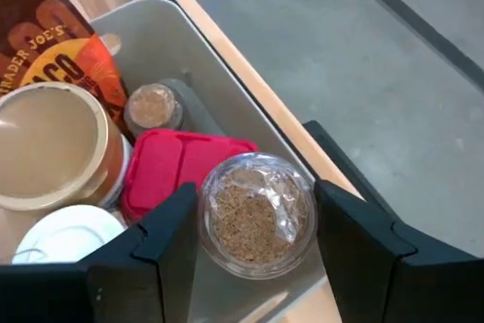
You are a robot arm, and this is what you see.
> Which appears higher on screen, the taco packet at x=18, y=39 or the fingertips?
In the picture, the taco packet at x=18, y=39 appears higher than the fingertips.
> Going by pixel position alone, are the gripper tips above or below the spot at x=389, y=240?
In the picture, the gripper tips are above the spot at x=389, y=240.
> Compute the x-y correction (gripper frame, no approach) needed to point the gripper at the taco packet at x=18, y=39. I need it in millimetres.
The gripper should go 120mm to the left and 50mm up.
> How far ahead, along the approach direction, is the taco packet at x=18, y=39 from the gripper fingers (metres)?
Around 0.075m forward.
